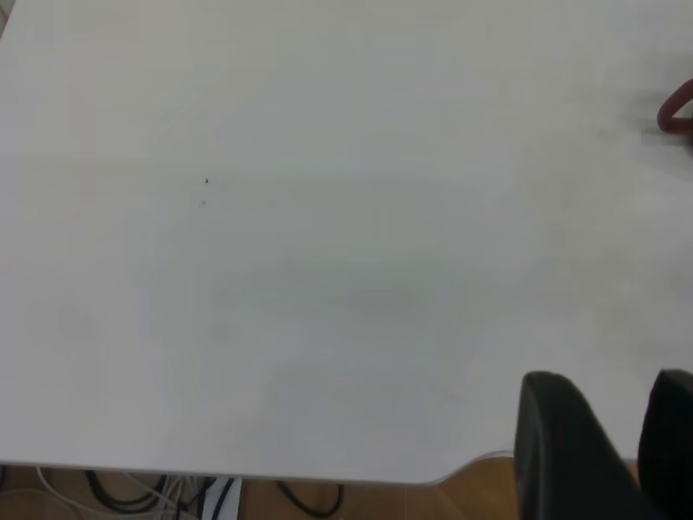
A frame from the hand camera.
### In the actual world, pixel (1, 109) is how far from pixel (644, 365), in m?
0.577

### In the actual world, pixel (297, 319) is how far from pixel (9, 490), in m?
1.219

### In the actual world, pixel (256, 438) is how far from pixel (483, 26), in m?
0.426

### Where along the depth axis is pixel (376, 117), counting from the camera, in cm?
58.4

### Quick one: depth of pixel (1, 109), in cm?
60.0

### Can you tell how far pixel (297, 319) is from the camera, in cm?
50.3

